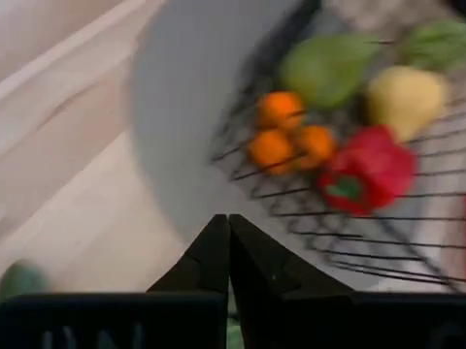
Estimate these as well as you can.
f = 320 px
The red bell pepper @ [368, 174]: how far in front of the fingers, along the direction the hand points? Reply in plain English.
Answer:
The remaining forward travel before the fingers are even with the red bell pepper @ [368, 174] is 0.167m.
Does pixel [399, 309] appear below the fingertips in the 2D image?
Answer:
Yes.
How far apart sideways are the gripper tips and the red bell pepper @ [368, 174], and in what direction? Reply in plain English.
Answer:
The left/right displacement of the red bell pepper @ [368, 174] relative to the tool tip is 0.145m right.
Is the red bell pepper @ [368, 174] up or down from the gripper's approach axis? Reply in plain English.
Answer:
In the gripper's own frame, pointing straight at the red bell pepper @ [368, 174] requires the gripper to move down.
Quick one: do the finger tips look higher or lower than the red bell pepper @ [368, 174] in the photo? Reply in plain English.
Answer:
In the photo, the finger tips appear lower than the red bell pepper @ [368, 174].
